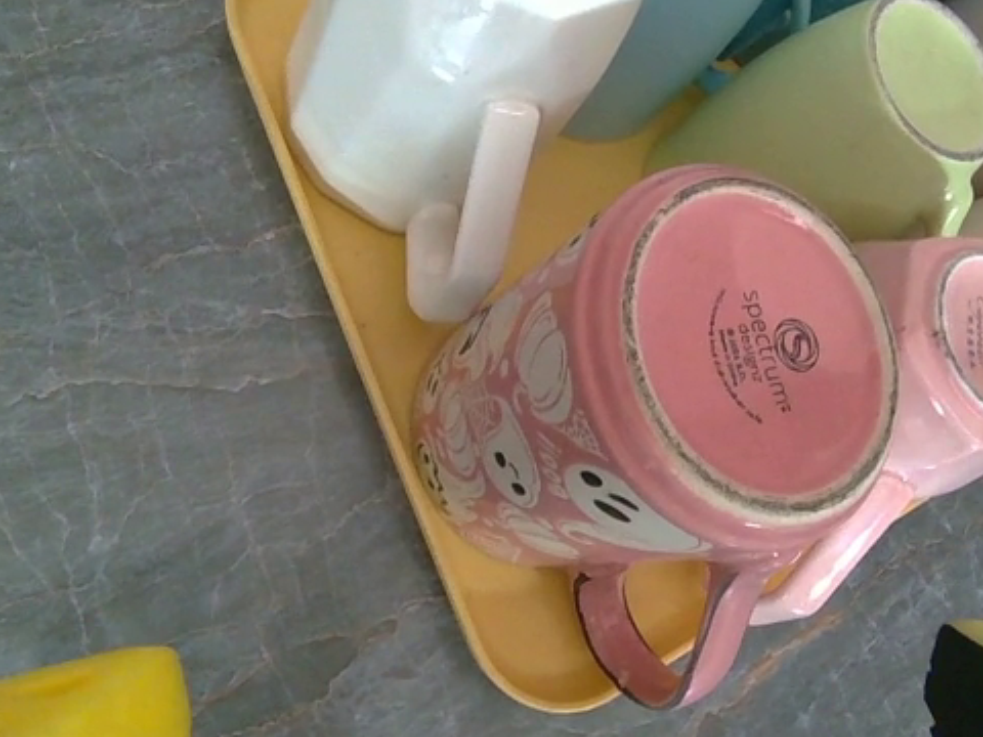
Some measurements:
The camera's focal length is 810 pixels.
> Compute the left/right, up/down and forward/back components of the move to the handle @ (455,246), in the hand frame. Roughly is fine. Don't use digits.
Three centimetres left, one centimetre up, fourteen centimetres forward.
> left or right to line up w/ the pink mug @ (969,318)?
Right.
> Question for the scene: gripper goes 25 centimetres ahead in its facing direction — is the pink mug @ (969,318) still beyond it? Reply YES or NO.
NO.
